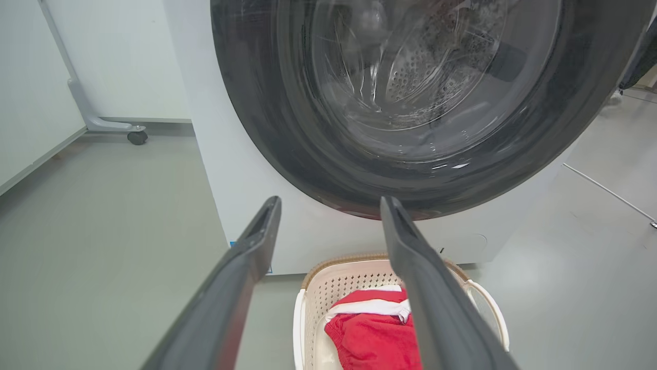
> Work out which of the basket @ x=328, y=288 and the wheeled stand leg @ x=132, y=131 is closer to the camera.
The basket
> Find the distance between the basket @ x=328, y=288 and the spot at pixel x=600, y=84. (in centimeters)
48.2 centimeters
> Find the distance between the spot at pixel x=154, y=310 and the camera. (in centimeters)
46.6 centimeters
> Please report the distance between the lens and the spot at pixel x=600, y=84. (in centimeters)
29.9 centimeters
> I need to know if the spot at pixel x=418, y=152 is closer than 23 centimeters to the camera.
No
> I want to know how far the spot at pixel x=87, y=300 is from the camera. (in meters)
0.465 meters
